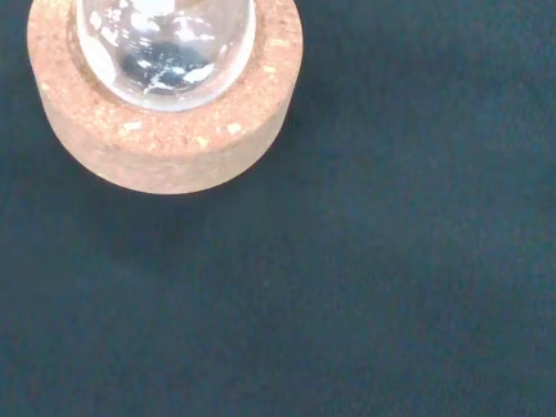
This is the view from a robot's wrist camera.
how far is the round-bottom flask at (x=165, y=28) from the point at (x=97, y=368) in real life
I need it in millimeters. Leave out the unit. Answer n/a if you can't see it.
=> 94
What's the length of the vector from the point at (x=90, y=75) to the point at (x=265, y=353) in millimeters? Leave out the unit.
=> 91
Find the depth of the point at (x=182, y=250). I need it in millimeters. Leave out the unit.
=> 230
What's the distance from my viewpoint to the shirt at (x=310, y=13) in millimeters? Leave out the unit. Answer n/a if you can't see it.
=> n/a
